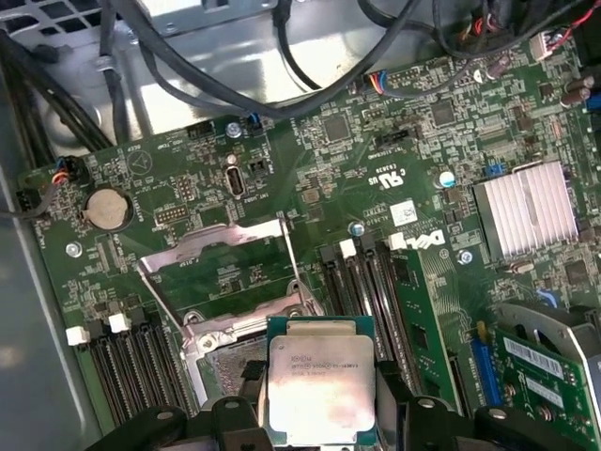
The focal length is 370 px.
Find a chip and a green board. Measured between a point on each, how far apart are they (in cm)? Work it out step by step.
Chip: at (336, 129), depth ≈ 19.5 cm
Green board: at (322, 169), depth ≈ 19.6 cm
Difference in the image plane ≈ 2.2 cm
Depth difference = 19.6 - 19.5 = 0.1 cm
Distance = √(difference in the image plane² + depth difference²) = √(2.2² + 0.1²) = 2.2 cm
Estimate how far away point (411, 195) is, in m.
0.200
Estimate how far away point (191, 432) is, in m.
0.103
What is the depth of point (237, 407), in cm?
10.8
